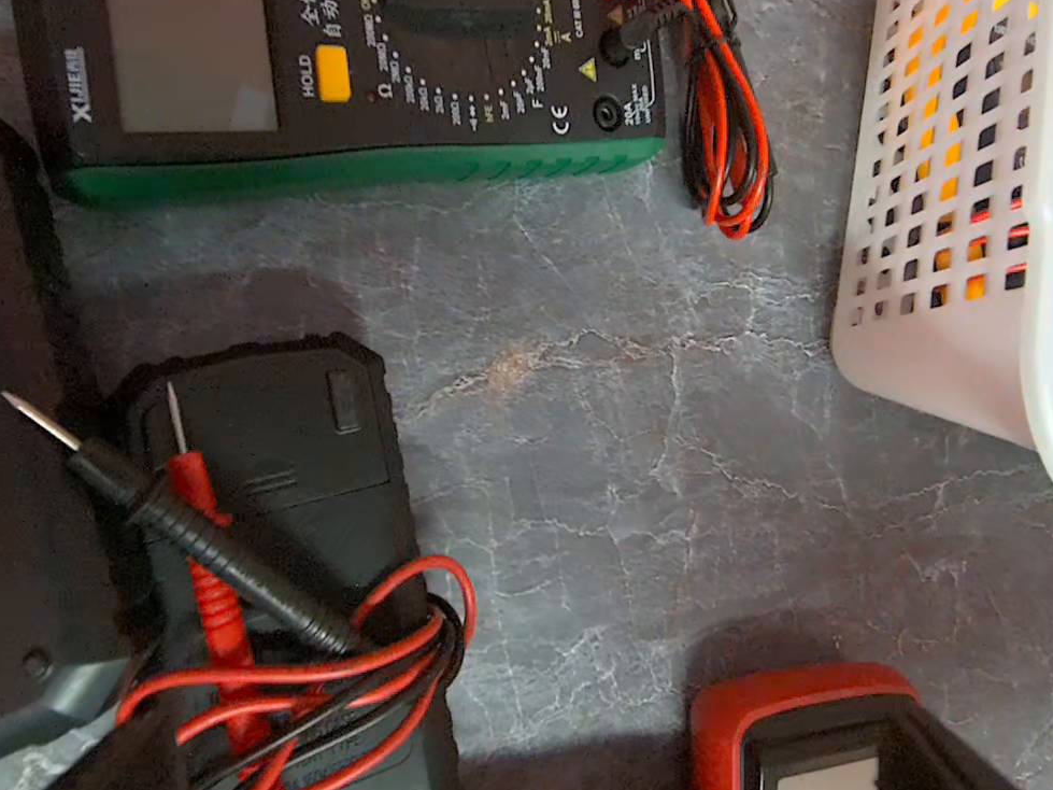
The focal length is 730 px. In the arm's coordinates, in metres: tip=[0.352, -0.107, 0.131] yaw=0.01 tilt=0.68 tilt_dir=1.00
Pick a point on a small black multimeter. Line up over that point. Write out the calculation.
Small black multimeter: pixel (293, 477)
Going straight down, the gripper lands at: (384, 597)
Gap right in the picture ≈ -0.020 m
Gap up in the picture ≈ 0.026 m
Picture right, in the arm's axes = (cos(yaw), sin(yaw)) = (cos(0.01), sin(0.01)) = (1.000, 0.010)
Picture up, in the arm's axes = (-sin(yaw), cos(yaw)) = (-0.010, 1.000)
Move = gap right · picture right + gap up · picture up = -0.020 · (1.000, 0.010) + 0.026 · (-0.010, 1.000) = (-0.020, 0.026) m
Goal = tip + move = (0.352, -0.107) + (-0.020, 0.026) = (0.332, -0.081) m
Length of the move = √((-0.020)² + 0.026²) = 0.033 m
Lined up before moving (within 0.02 m)? 0.033 ≥ 0.02, so no
